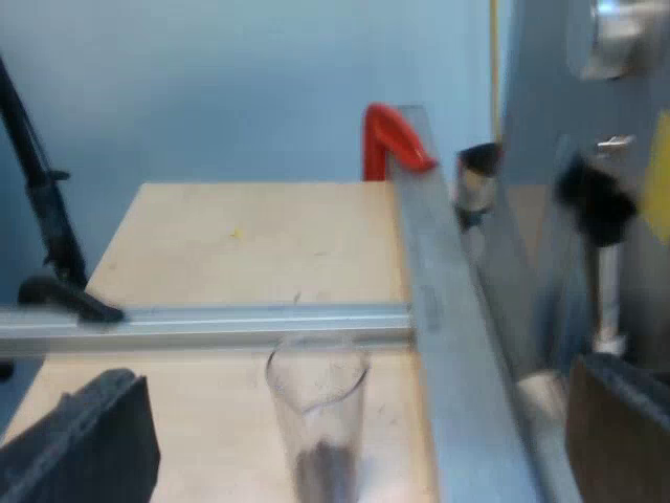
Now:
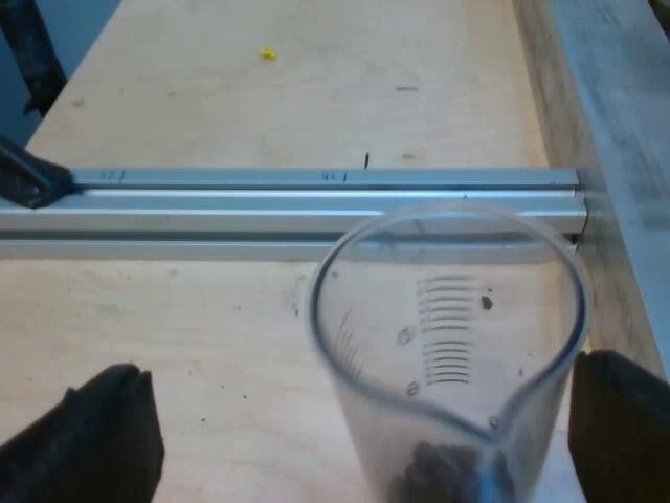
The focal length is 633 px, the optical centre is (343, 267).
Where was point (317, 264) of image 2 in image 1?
[266, 359]
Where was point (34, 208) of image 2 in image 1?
[100, 331]
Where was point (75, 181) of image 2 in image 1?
[125, 316]
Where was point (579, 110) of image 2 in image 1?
[408, 271]
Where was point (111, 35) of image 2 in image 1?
[130, 220]
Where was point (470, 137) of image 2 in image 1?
[358, 284]
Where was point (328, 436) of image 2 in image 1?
[272, 448]
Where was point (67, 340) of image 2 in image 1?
hidden
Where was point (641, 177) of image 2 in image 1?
[431, 307]
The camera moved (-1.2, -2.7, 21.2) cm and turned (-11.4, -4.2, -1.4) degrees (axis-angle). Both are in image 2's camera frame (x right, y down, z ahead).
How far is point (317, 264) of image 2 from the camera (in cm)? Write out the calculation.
In image 1: (266, 359)
Lens distortion: small
Corrected for the turn = (266, 359) rotated by (11.4, 4.2, 1.4) degrees = (313, 231)
Parallax in y = 231 − 264 = -33 px
Pixels from centre = 231 − 267 = -36 px
Depth = (focal length × move down − pixels from centre × move ahead) / parallax = (633 × (-2.7) − (-36) × 21.2) / (-33) = (-1709.1 − (-763.2)) / (-33) = -945.9 / (-33) = 28.7 cm
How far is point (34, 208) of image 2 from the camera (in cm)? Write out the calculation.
In image 1: (100, 331)
Lens distortion: small
Corrected for the turn = (100, 331) rotated by (11.4, 4.2, 1.4) degrees = (152, 199)
Parallax in x = 152 − 34 = 118 px
Pixels from centre = 152 − 343 = -191 px
Depth = (focal length × move right − pixels from centre × move ahead) / parallax = (633 × (-1.2) − (-191) × 21.2) / 118 = (-759.6 − (-4049.2)) / 118 = 3289.6 / 118 = 27.9 cm
